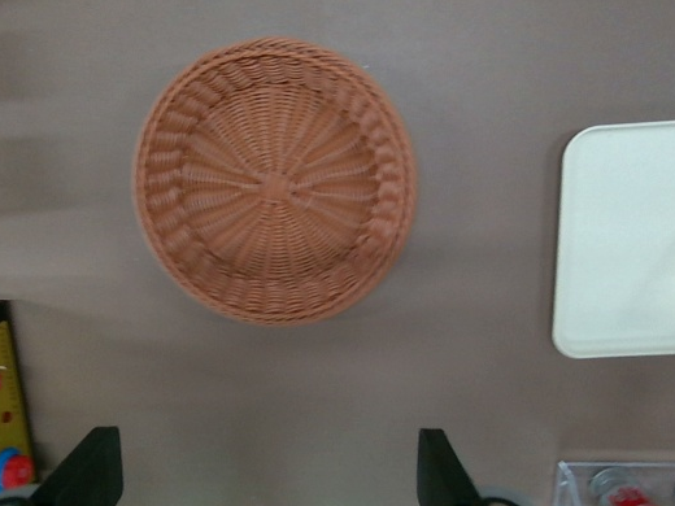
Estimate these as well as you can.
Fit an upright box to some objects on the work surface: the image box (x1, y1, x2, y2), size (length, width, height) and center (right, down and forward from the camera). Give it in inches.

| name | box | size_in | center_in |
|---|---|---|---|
| round wicker basket | [135, 38, 415, 324] | [11.2, 11.1, 2.3] | [-2.6, -2.7, 21.4] |

